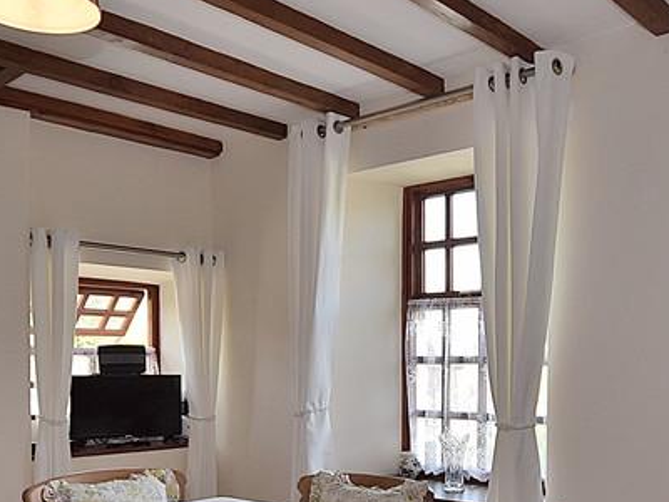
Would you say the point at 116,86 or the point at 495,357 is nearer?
the point at 495,357

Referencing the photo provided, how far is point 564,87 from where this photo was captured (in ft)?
11.2

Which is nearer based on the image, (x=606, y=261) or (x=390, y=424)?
(x=606, y=261)

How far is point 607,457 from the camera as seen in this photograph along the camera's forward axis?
10.4 ft

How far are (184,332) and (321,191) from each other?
1.32 m

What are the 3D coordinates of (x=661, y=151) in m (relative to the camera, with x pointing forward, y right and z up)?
(3.16, 1.27, 0.38)

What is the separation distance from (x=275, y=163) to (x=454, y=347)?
1517mm

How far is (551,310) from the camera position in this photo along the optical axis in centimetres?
343

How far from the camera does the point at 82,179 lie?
15.9 ft

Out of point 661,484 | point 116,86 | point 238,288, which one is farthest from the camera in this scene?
point 238,288

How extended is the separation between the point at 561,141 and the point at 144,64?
6.24 ft

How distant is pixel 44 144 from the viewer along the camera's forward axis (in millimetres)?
4751

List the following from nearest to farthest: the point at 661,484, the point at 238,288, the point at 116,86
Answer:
1. the point at 661,484
2. the point at 116,86
3. the point at 238,288

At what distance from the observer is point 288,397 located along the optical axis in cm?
467

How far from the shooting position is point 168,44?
3.63 metres

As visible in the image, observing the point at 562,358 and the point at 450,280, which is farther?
the point at 450,280

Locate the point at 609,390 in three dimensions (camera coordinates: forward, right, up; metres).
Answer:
(3.20, 1.12, -0.56)

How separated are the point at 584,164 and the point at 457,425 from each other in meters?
1.56

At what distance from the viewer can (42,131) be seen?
15.6 ft

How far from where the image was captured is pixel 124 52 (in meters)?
3.91

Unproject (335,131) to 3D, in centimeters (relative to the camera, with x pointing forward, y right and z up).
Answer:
(444, 3, 59)

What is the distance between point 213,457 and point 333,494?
215 cm

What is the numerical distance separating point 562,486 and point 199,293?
8.60ft
